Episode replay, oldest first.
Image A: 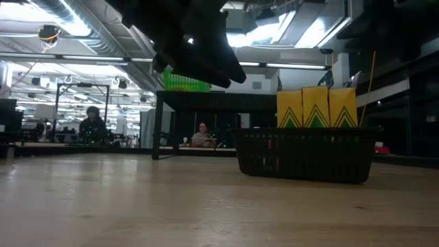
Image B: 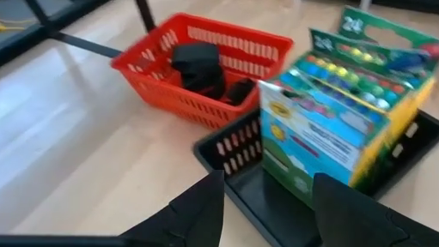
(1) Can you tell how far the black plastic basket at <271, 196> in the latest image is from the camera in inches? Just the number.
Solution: 9
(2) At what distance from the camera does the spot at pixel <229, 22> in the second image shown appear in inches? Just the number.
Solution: 17
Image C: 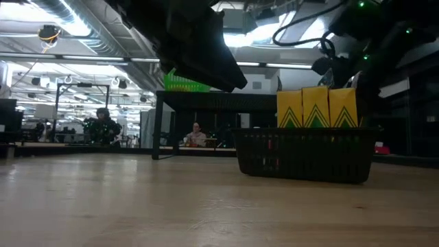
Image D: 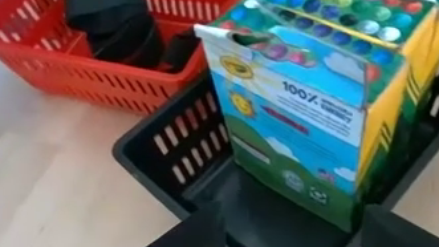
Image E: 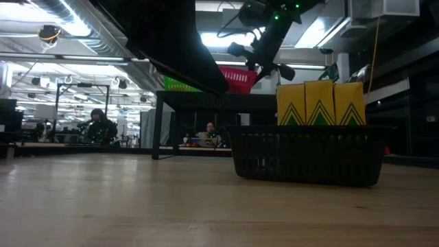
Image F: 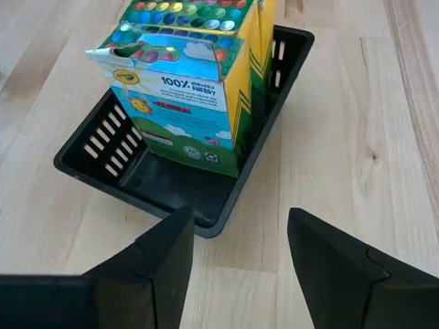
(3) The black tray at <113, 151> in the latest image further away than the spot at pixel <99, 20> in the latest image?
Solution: no
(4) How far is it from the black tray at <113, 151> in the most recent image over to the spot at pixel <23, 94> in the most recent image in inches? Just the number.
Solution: 6
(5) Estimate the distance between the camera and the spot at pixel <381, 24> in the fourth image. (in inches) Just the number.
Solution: 6
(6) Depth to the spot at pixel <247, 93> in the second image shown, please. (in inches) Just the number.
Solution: 11
